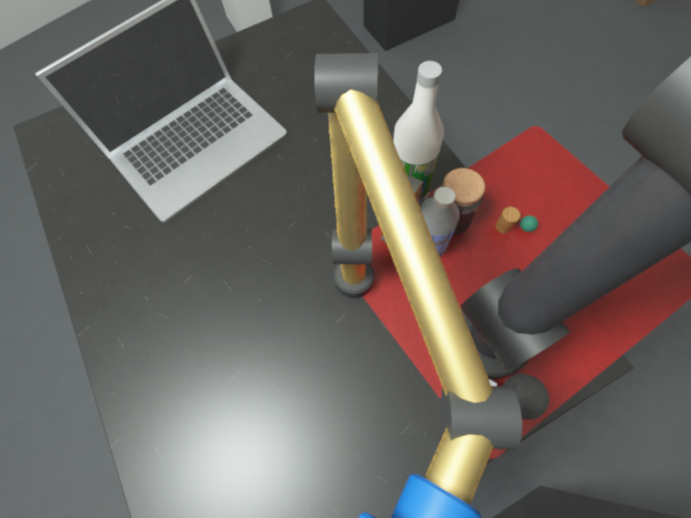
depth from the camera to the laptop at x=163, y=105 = 35 in.
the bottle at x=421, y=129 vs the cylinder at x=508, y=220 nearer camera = The bottle.
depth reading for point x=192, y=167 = 34 in.
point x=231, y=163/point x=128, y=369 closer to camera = Point x=128, y=369.
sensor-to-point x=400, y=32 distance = 86 in.
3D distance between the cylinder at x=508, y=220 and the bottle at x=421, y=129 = 10 in.
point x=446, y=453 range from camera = 14 in.
